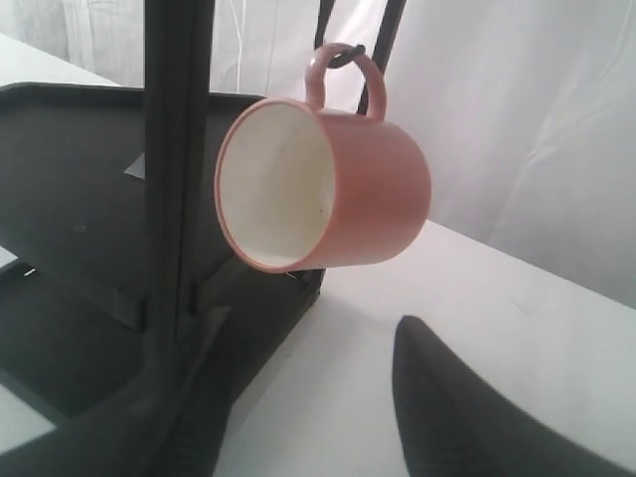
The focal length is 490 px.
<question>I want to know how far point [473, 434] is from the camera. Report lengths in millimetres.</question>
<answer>Around 71 millimetres.</answer>
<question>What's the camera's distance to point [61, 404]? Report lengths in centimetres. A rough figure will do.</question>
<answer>I'd say 35 centimetres.</answer>
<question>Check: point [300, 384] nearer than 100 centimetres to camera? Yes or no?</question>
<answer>yes</answer>
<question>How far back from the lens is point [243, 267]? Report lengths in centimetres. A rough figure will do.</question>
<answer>Around 27 centimetres.</answer>
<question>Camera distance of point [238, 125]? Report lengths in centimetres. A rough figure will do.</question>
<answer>Estimated at 25 centimetres.</answer>
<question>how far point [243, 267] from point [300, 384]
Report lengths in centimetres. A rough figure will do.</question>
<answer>Straight line: 18 centimetres.</answer>
